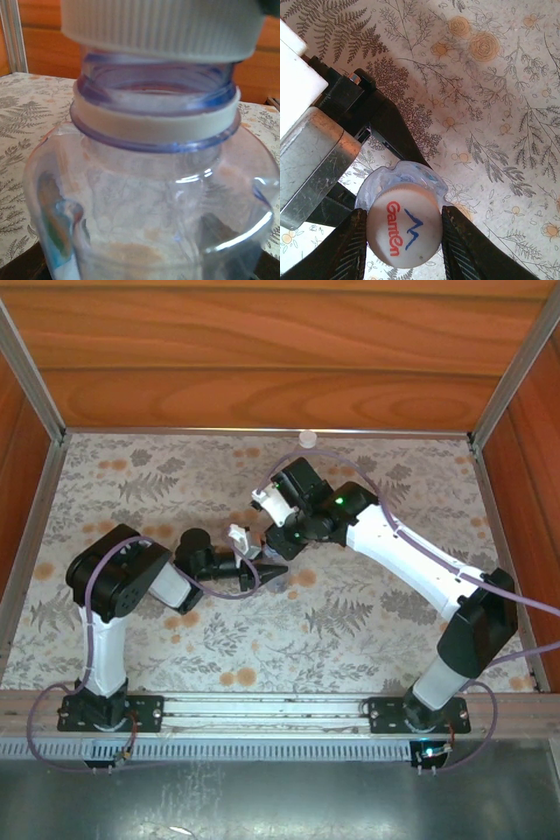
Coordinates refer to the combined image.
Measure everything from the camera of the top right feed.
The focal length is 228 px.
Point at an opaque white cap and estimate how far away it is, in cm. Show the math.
Position in the image: (404, 233)
Edge pixels: (404, 183), (404, 267)
Size in pixels = 267 − 183 = 84 px
True size ≈ 3.4 cm
Distance = focal length × true size ÷ size in pixels = 228 × 3.4 ÷ 84 = 9.2 cm
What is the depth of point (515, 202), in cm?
27.3
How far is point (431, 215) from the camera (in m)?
0.091
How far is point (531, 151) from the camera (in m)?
0.276
